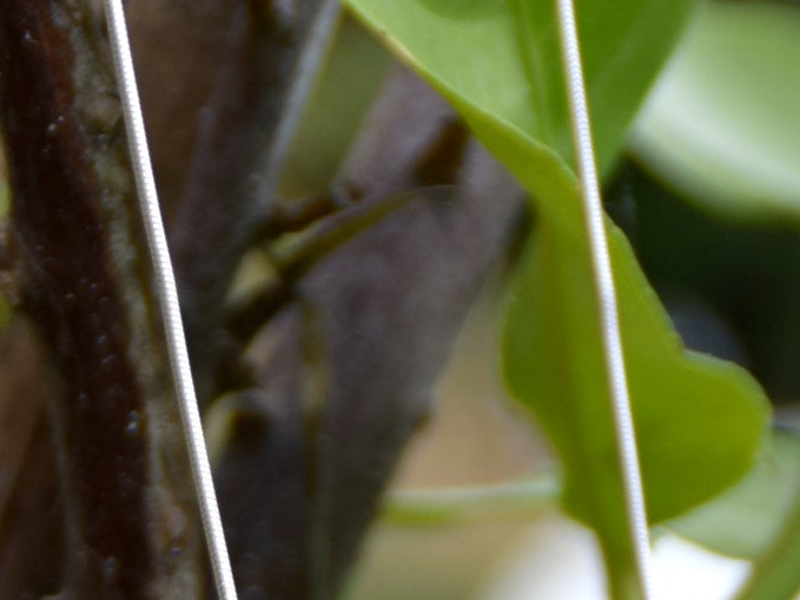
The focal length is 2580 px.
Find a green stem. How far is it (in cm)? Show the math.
Position in the image: (475, 502)
Endpoints: (383, 513), (559, 492)
Size in pixels = √((559 − 383)² + (513 − 492)²) = 177 px
Actual size ≈ 2.3 cm
Distance from the camera = focal length × actual size ÷ size in pixels = 2580 × 2.3 ÷ 177 = 33.5 cm
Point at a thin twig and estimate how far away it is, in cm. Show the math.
Position in the image: (310, 258)
Endpoints: (227, 327), (441, 184)
Size in pixels = √((441 − 227)² + (327 − 184)²) = 257 px
Actual size ≈ 2.5 cm
Distance from the camera = focal length × actual size ÷ size in pixels = 2580 × 2.5 ÷ 257 = 25.1 cm
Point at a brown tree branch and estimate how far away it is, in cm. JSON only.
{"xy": [344, 408], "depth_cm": 27.6}
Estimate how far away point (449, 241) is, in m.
0.284
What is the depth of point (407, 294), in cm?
28.1
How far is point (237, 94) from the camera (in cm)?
25.1
